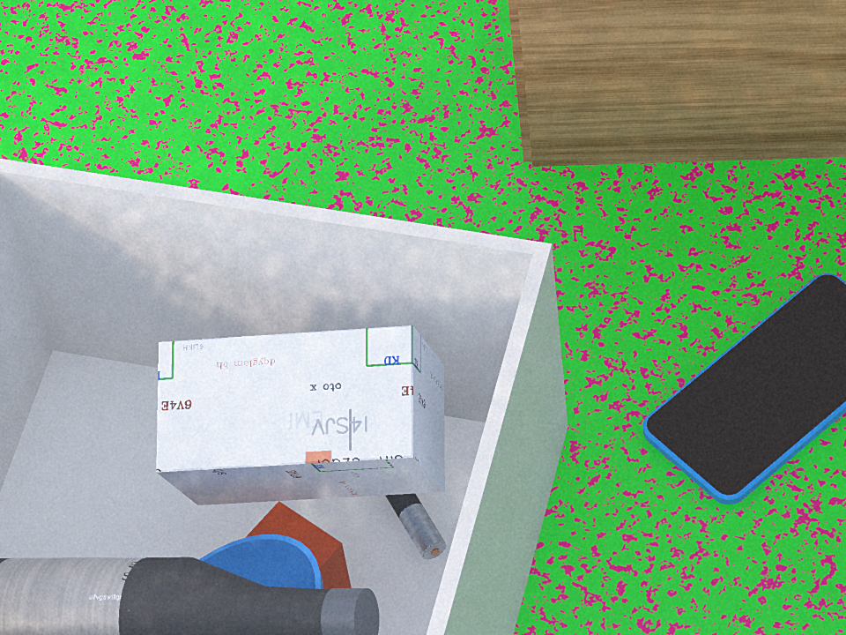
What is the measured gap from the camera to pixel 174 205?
5.407ft

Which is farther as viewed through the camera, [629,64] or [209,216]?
[629,64]

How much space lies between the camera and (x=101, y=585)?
155.1 cm

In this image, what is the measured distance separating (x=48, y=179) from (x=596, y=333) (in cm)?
32.2

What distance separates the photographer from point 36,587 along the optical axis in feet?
5.13

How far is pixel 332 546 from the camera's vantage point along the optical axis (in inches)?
64.93

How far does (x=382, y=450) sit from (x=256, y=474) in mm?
70

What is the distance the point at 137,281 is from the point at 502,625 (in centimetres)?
27.1

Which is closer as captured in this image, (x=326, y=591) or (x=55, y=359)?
(x=326, y=591)

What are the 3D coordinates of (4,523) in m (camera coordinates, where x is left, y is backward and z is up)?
(0.225, -1.738, -0.111)

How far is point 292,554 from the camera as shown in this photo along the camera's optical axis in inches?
63.25

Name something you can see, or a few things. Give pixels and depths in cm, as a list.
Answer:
- box (301, 415): 159.7 cm

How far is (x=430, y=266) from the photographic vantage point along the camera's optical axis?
163.6cm

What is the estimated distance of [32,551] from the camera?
172.7 centimetres

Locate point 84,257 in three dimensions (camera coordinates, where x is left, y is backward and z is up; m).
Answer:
(0.179, -1.711, 0.032)

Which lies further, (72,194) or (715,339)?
(715,339)

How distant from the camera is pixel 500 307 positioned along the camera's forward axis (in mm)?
1651
